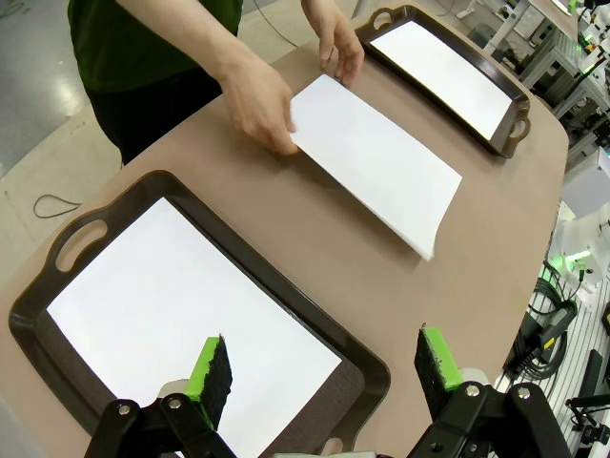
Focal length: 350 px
Prompt: Checking: how far is the point at (456, 206) from my camera right now in metres? Round it.
Response: Maybe 0.52 metres.

Prompt: the depth at the point at (396, 314) in metres? Round it.
Response: The camera is 0.43 metres from the point at (396, 314).

Prompt: How far is the point at (132, 336) from me, looking through this camera in metres? Round it.
Response: Maybe 0.34 metres.

Prompt: More than 0.2 metres between the camera and the point at (347, 232)? Yes or no?
Response: yes

Prompt: The point at (233, 177) — depth in metres? Round it.
Response: 0.45 metres, roughly.

Prompt: What's the as-the-crow-flies distance from the point at (347, 232) to the point at (175, 404) in metres? Round it.
Response: Estimated: 0.38 metres.

Prompt: I'm wondering how far the point at (132, 336) is from the point at (456, 206). I need it in metres. Round it.
Response: Best guess: 0.50 metres.

Prompt: Of the two, the point at (175, 404) and the point at (546, 62), which is closest to the camera?
Response: The nearer one is the point at (175, 404).

